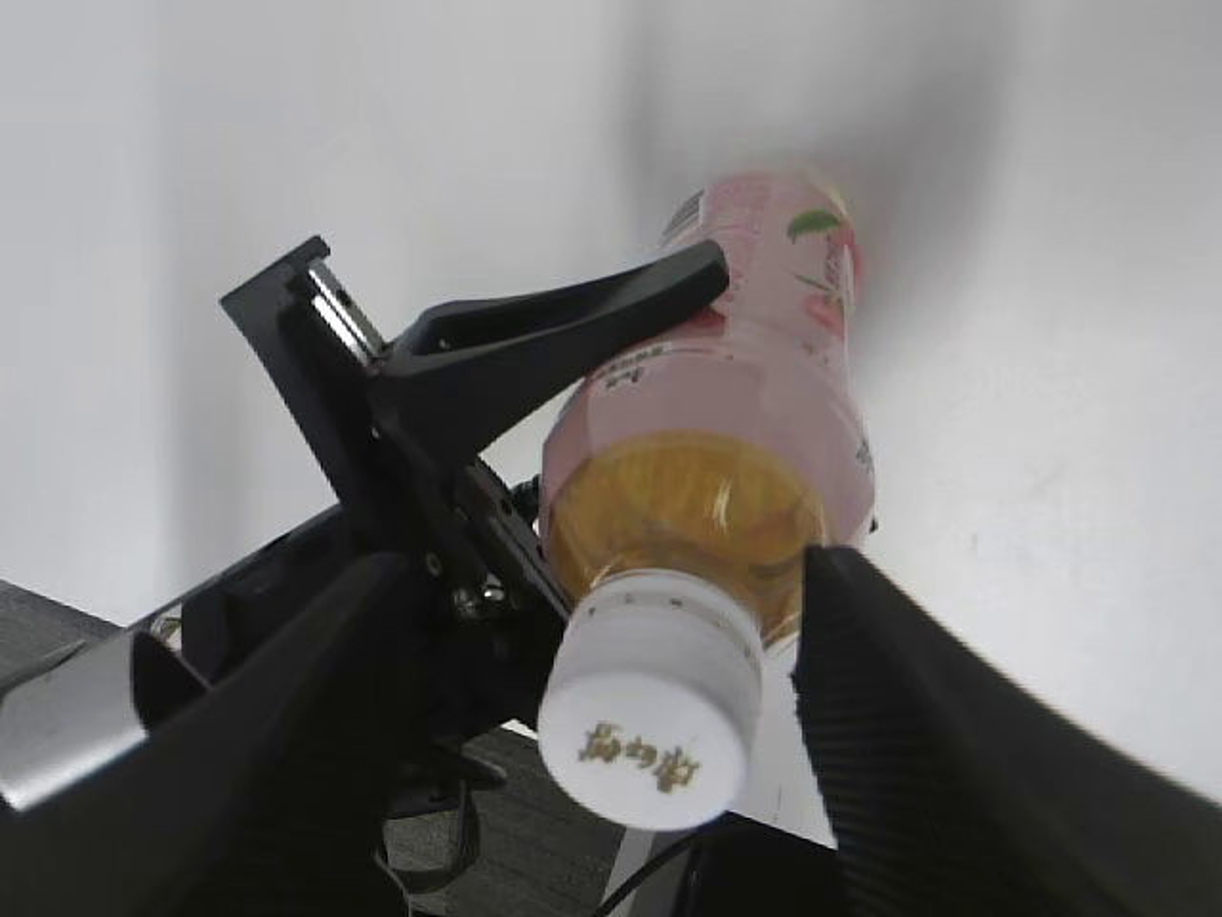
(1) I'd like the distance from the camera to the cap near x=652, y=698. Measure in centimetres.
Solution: 10.7 centimetres
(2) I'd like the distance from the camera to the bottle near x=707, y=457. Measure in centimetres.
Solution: 13.6 centimetres
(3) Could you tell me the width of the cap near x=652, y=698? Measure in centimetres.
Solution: 2.5 centimetres
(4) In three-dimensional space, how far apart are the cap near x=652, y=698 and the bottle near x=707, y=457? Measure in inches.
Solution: 1.6 inches
